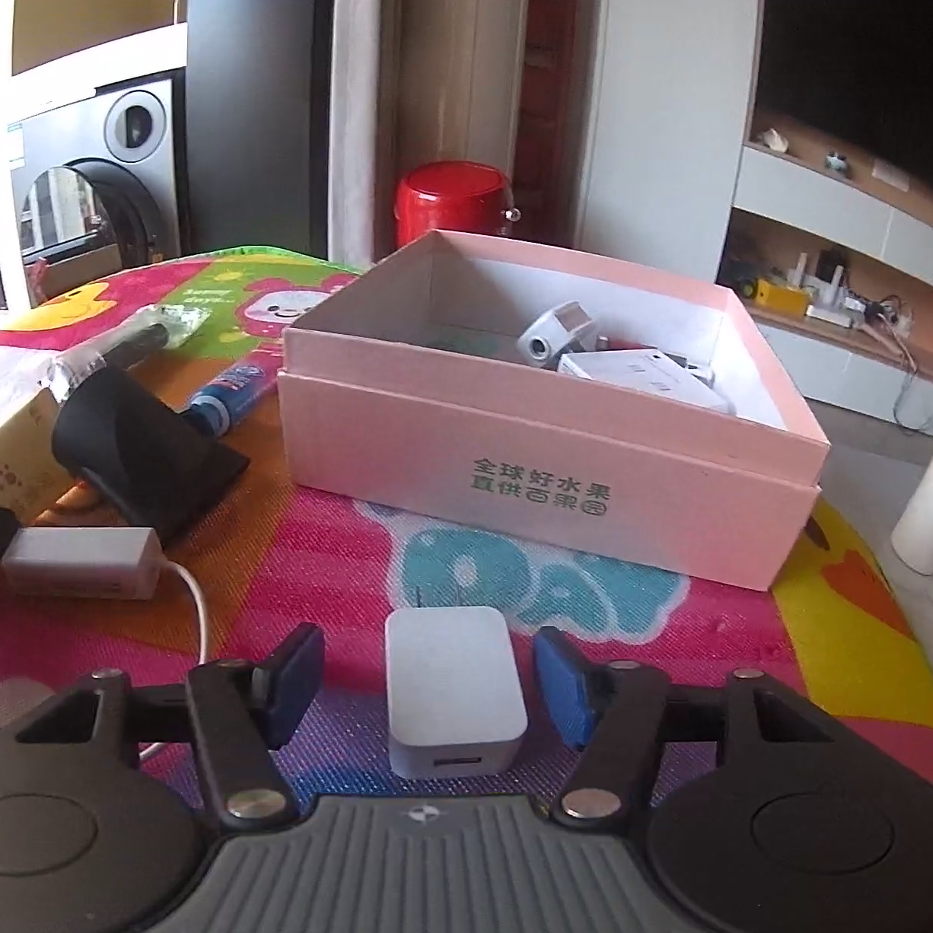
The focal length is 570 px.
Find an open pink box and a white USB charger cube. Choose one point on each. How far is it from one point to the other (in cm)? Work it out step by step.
Open pink box: pixel (539, 438), depth ≈ 18.4 cm
White USB charger cube: pixel (453, 689), depth ≈ 13.8 cm
Difference in the image plane ≈ 7.5 cm
Depth difference = 18.4 - 13.8 = 4.6 cm
Straight-line distance = √(difference in the image plane² + depth difference²) = √(7.5² + 4.6²) = 8.8 cm
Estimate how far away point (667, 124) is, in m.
1.216
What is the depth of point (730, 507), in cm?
17.7
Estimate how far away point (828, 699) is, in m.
0.157
